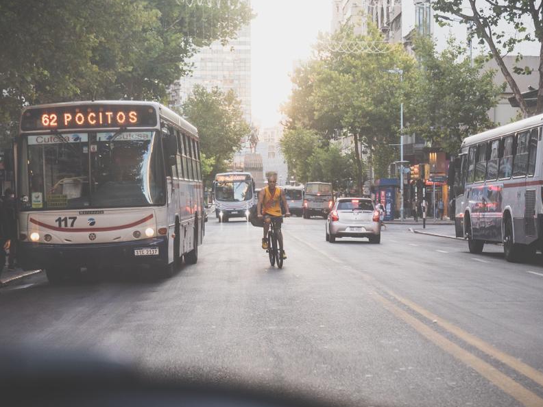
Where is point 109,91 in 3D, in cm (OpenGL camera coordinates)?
(-593, 411, -3523)

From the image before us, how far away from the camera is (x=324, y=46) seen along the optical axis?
73.8 metres

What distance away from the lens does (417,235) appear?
42075mm

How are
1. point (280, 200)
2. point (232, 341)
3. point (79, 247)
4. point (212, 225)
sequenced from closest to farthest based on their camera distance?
point (232, 341)
point (79, 247)
point (280, 200)
point (212, 225)

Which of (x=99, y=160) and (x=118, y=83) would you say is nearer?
(x=99, y=160)

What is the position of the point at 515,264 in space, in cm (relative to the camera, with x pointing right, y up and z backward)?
(547, -138, -2110)

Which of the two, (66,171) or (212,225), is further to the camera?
(212,225)

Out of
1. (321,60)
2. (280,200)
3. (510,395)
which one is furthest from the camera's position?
(321,60)

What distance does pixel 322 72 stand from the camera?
7086cm

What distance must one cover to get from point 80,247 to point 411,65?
52655 millimetres

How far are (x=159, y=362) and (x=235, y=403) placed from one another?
6.99 ft

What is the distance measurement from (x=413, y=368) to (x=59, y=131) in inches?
416

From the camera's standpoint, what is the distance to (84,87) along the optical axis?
2571 centimetres

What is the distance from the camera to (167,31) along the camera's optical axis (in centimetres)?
3770

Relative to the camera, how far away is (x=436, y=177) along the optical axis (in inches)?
2169

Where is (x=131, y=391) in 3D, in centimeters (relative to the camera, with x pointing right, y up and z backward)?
(-84, -114, -585)

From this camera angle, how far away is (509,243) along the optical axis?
22474 millimetres

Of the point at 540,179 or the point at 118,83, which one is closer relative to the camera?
the point at 540,179

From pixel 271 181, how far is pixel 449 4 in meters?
13.4

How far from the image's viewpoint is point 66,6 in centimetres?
1949

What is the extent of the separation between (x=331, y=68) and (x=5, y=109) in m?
51.3

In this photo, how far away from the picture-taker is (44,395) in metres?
5.40

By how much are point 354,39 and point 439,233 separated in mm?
26651
